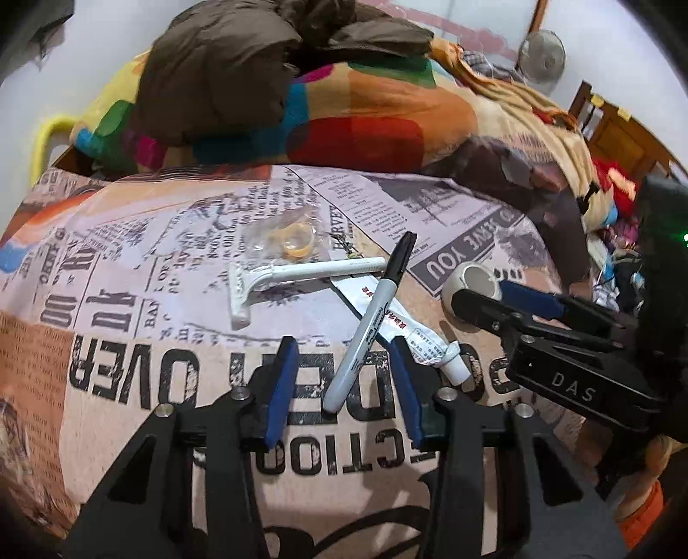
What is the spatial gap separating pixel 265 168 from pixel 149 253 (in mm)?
134

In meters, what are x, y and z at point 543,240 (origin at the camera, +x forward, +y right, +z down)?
(0.315, 0.303, -0.056)

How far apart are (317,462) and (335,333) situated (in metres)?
0.076

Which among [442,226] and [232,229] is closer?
[232,229]

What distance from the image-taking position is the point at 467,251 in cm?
20.8

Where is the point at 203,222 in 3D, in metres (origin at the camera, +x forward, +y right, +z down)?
(0.188, -0.115, -0.044)

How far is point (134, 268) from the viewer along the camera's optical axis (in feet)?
0.515

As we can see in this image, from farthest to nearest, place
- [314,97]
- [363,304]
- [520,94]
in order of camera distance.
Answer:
[520,94] → [314,97] → [363,304]

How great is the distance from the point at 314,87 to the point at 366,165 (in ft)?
0.402

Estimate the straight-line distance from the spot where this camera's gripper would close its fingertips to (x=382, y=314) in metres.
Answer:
0.033

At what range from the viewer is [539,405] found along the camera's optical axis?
0.450 feet

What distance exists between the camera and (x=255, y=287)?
0.155m

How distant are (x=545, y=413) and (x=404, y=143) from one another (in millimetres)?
325

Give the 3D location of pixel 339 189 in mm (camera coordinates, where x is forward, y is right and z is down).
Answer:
(227, -5, -78)

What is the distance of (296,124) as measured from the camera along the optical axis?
0.931ft

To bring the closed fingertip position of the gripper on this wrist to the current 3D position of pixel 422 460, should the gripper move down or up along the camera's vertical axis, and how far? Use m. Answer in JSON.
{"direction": "down", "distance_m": 0.067}

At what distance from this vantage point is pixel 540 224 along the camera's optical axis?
316 millimetres

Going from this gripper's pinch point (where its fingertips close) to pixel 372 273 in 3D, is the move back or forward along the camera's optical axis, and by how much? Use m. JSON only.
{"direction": "forward", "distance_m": 0.049}

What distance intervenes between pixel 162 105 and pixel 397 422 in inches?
13.44

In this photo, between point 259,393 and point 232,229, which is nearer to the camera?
point 259,393

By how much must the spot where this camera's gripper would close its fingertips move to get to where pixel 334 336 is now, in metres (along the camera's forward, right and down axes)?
(0.022, -0.006, 0.000)

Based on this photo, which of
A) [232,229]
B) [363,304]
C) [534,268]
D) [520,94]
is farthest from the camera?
[520,94]

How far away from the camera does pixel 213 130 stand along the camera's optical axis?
0.718ft

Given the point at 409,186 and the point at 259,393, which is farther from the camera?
the point at 409,186

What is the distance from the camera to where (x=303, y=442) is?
116 millimetres

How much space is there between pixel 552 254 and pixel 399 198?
0.278 m

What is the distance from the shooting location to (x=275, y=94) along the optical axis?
8.00 inches
